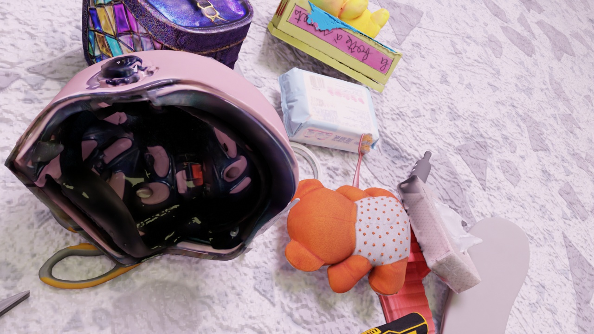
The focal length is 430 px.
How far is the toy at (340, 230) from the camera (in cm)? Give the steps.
Endpoints: (286, 245), (410, 245)
Real size ≈ 17.1 cm
Apparent size = 410 - 286 = 124 px
Depth = focal length * real size / apparent size = 430 * 17.1 / 124 = 59.3 cm
